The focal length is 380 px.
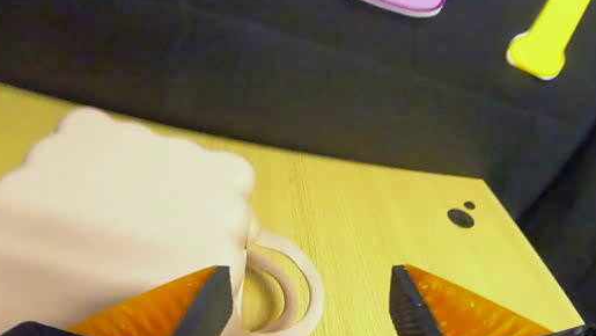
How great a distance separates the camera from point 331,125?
0.548 meters

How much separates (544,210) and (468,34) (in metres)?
0.570

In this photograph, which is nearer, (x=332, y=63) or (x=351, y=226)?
(x=332, y=63)

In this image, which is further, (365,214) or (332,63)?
(365,214)

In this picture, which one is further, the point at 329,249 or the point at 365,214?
the point at 365,214

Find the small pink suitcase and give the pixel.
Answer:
[96, 226]

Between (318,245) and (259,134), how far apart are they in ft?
0.688

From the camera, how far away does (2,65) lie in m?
0.434

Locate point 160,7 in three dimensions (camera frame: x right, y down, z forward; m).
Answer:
(-0.163, -0.202, 0.368)

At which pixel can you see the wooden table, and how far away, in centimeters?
(374,212), 55.7 centimeters

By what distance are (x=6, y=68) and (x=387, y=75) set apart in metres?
0.597

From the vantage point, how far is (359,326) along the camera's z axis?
38.3 centimetres

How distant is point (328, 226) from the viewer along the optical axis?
1.674 ft

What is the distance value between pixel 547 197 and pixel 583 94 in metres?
0.311

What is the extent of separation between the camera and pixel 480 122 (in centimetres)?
55.7

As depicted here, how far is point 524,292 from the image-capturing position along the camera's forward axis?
46.2cm

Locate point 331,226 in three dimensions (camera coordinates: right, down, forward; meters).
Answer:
(0.046, 0.094, 0.512)

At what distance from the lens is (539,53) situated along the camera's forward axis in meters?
0.452

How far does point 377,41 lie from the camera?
42.6cm
